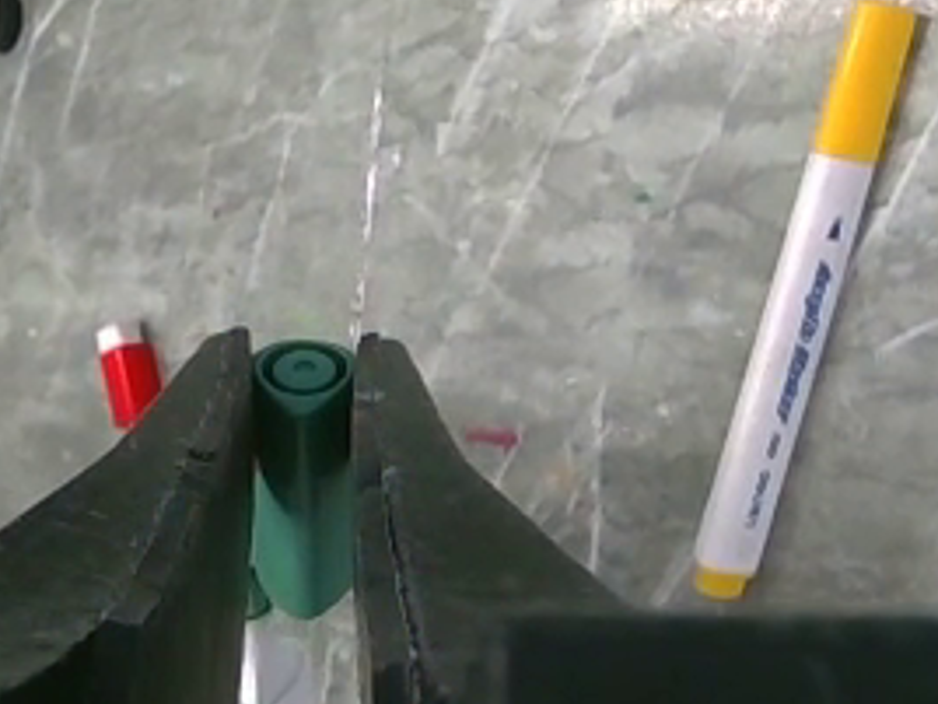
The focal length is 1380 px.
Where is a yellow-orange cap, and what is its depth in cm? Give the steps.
Position in the image: (866, 85)
Opposite edges: (844, 156), (887, 5)
Size in the image = √((887 − 844)² + (156 − 5)²) = 157 px
Real size ≈ 2.9 cm
Distance from the camera = focal length × real size ÷ size in the image = 1380 × 2.9 ÷ 157 = 25.5 cm
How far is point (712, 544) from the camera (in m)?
0.278
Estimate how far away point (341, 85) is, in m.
0.366
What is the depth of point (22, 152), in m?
0.472
